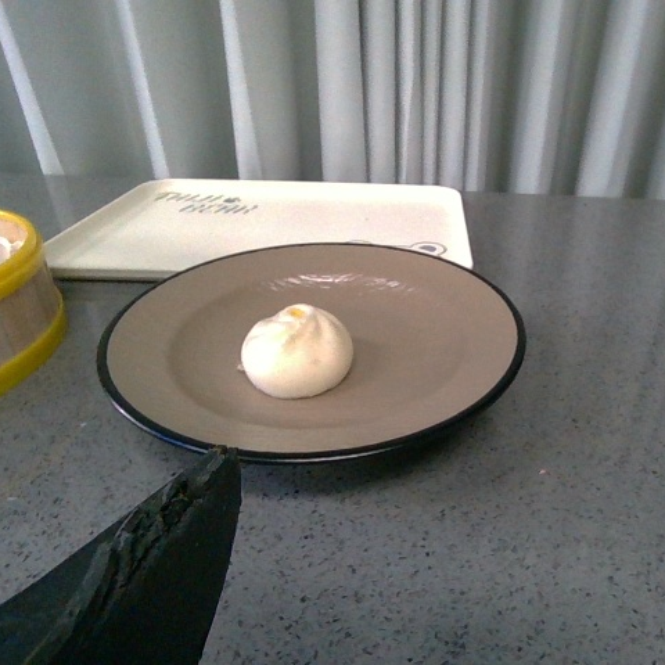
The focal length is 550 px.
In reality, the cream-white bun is 5.5 centimeters wide.
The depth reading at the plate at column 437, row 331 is 33.9 centimeters.
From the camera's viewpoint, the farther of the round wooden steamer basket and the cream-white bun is the round wooden steamer basket.
